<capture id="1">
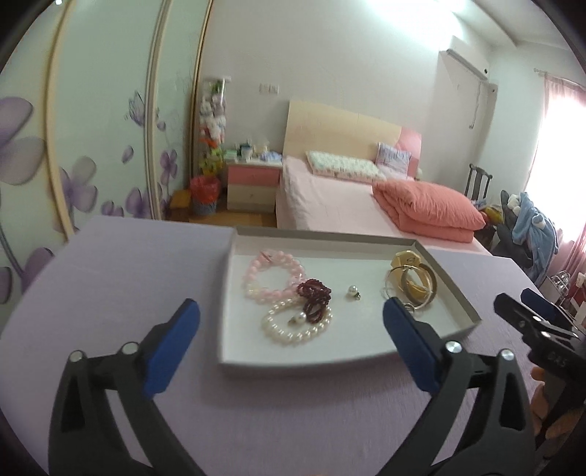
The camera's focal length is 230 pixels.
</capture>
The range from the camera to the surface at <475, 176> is 193 centimetres.
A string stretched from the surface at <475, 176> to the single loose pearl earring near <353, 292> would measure 279 centimetres.
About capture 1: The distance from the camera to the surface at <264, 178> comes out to 182 centimetres.
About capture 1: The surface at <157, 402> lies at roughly 13 centimetres from the camera.
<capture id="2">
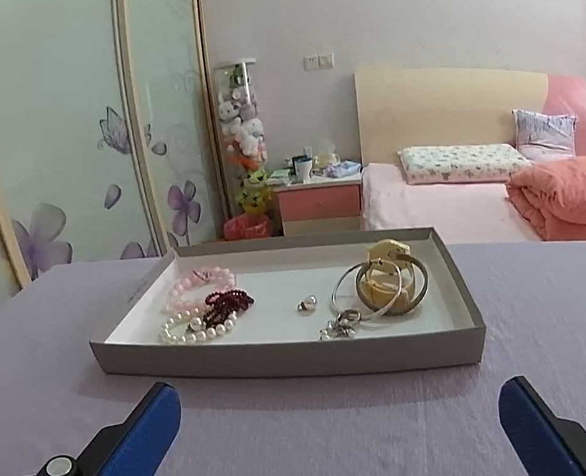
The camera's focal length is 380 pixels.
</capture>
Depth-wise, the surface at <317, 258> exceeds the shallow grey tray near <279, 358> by 18 centimetres.
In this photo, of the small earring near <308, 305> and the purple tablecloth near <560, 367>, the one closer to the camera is the purple tablecloth.
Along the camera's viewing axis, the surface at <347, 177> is 199 centimetres out.
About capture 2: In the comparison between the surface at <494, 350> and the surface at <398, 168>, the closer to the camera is the surface at <494, 350>.
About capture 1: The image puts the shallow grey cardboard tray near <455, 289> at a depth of 27 centimetres.
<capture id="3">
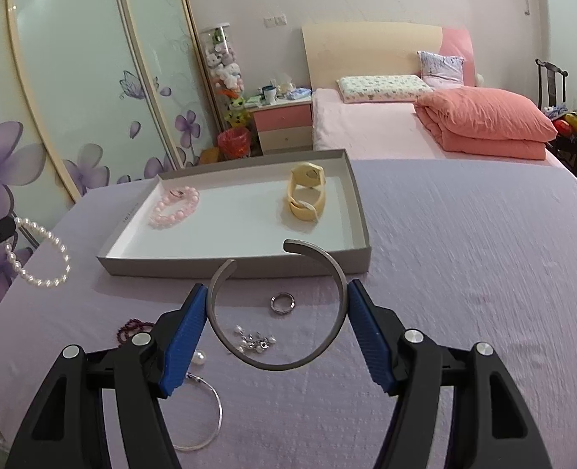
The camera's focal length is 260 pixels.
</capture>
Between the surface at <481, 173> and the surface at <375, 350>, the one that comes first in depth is the surface at <375, 350>.
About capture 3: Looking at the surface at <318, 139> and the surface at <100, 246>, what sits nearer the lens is the surface at <100, 246>.
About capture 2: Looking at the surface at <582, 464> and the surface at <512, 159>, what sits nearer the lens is the surface at <582, 464>.
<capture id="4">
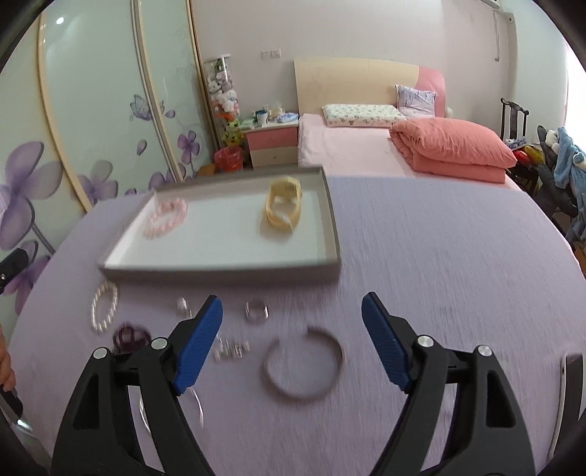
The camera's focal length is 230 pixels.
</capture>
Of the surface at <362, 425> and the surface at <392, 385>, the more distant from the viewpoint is the surface at <392, 385>.
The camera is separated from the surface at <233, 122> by 182 centimetres.
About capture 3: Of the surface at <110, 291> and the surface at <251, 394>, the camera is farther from the surface at <110, 291>.
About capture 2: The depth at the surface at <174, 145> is 183 centimetres.
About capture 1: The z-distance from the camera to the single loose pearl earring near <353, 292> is 28 centimetres.
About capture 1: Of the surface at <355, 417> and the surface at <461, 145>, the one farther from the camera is the surface at <461, 145>.
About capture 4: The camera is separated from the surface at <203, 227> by 31 centimetres.
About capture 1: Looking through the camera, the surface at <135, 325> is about 19 centimetres away.
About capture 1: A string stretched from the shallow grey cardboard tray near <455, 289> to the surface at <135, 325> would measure 42 centimetres.
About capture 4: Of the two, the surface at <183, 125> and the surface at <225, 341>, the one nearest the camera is the surface at <225, 341>.
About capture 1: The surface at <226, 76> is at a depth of 158 centimetres.
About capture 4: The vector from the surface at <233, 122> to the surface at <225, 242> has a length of 192 centimetres.
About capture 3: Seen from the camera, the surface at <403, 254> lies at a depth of 25 centimetres.
